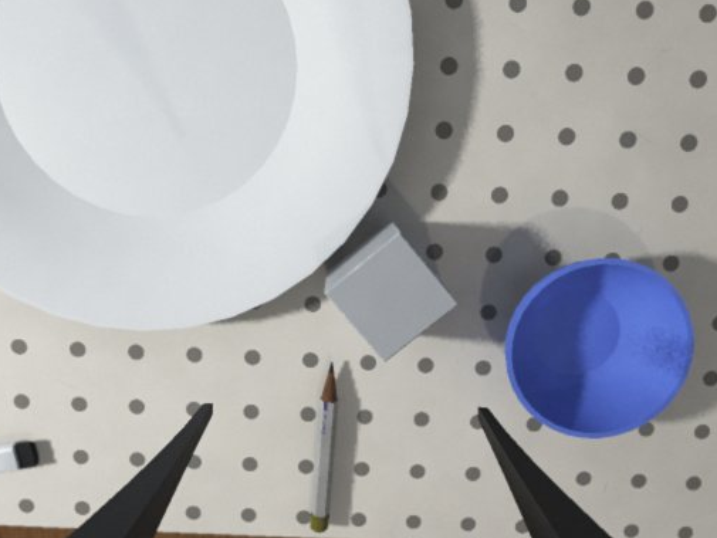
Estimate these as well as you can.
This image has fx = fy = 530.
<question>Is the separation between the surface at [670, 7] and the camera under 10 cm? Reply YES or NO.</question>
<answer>NO</answer>
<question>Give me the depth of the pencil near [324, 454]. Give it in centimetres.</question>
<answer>~29.8 cm</answer>
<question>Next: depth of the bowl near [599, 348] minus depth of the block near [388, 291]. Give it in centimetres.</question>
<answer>~5.4 cm</answer>
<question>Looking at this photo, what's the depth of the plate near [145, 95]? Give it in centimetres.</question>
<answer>~26.2 cm</answer>
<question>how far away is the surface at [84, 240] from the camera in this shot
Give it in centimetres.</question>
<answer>~27.0 cm</answer>
